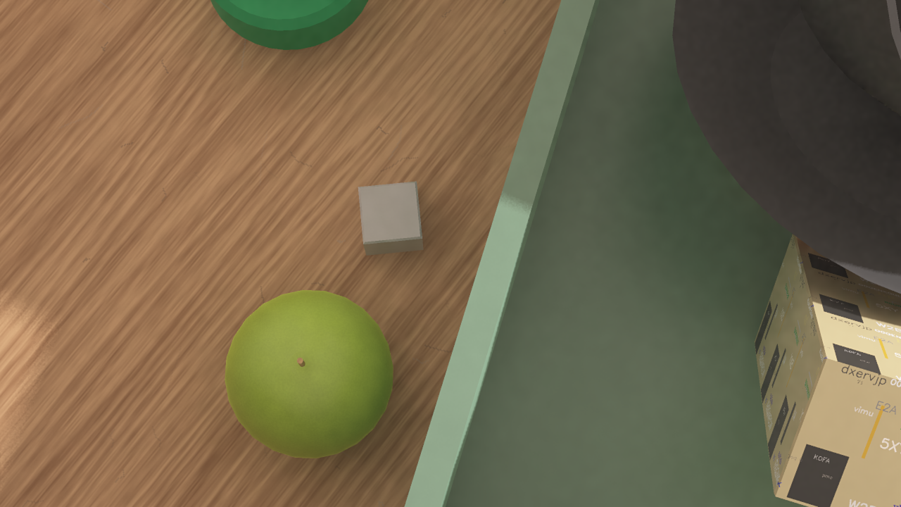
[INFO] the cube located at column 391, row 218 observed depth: 691 millimeters
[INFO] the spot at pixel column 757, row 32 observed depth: 658 millimeters
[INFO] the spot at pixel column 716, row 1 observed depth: 653 millimeters
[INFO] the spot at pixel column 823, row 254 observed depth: 582 millimeters
